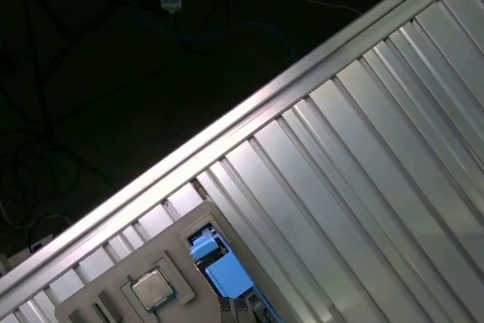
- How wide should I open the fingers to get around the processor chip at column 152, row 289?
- My estimate is 3.4 cm.
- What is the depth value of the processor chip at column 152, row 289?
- 34.8 cm, roughly.
